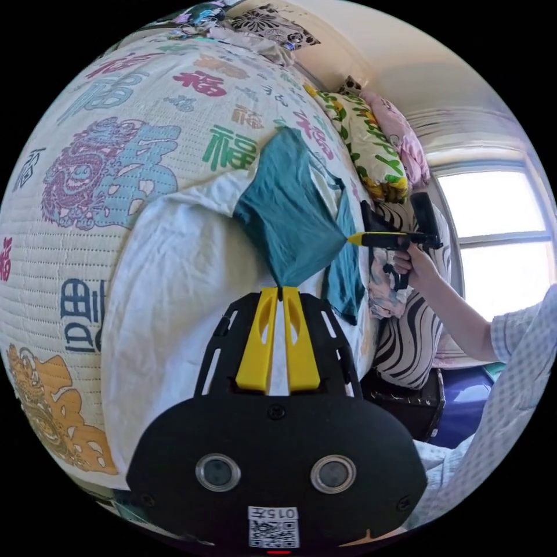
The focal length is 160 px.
[INFO] range to pixel 252,208: 9 in
[INFO] viewer distance to pixel 156,218: 6 in
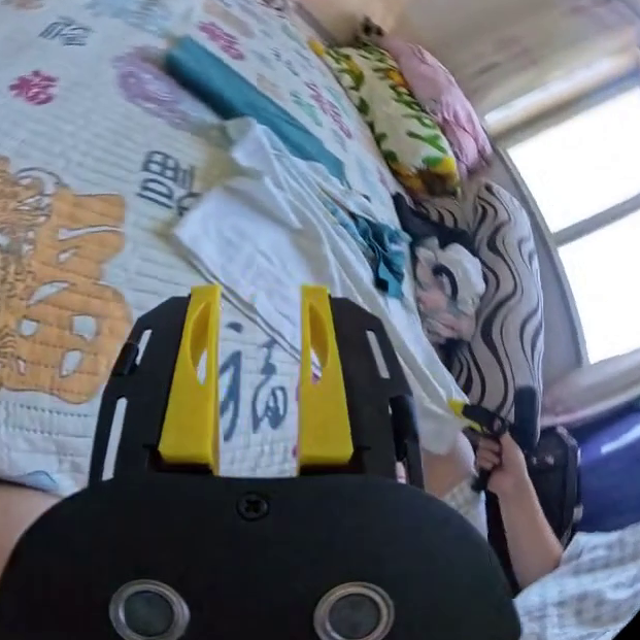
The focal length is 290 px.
[INFO] range to pixel 414,213: 42 in
[INFO] viewer distance to pixel 276,311: 13 in
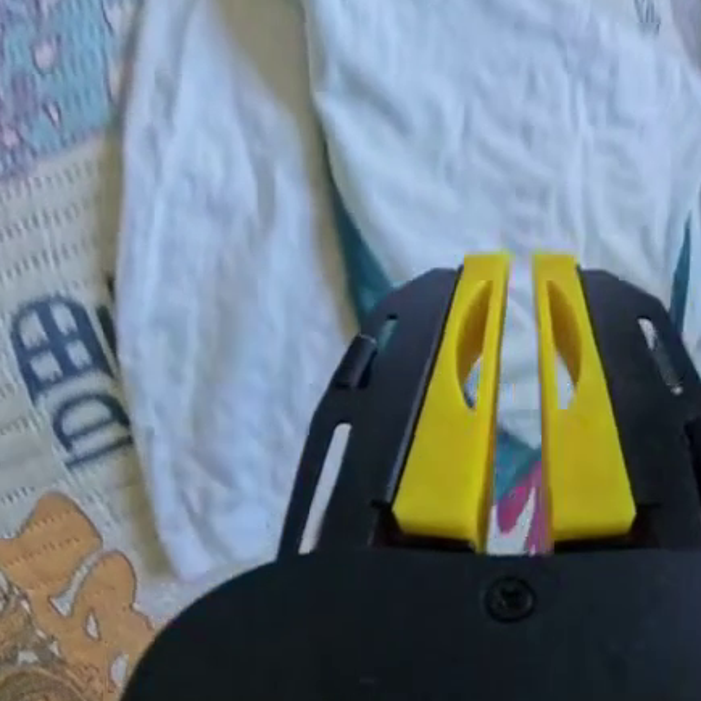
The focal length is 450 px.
[INFO] range to pixel 208,10: 7 in
[INFO] viewer distance to pixel 558,92: 11 in
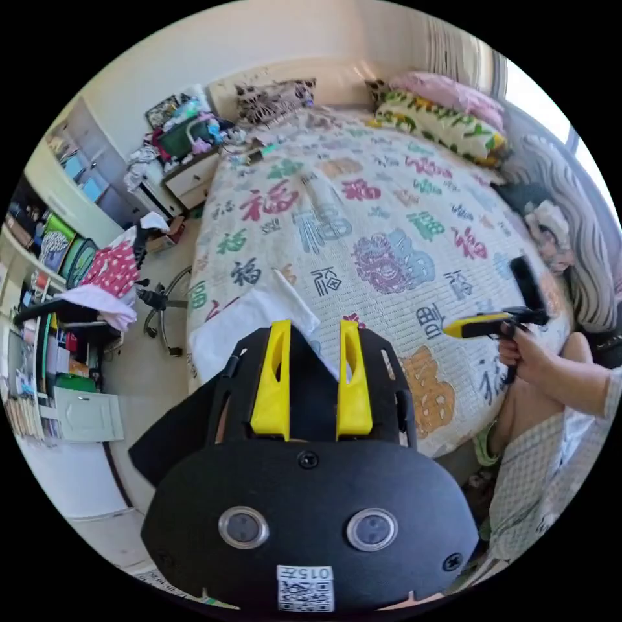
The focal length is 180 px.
[INFO] range to pixel 392,255: 17 in
[INFO] viewer distance to pixel 236,269: 19 in
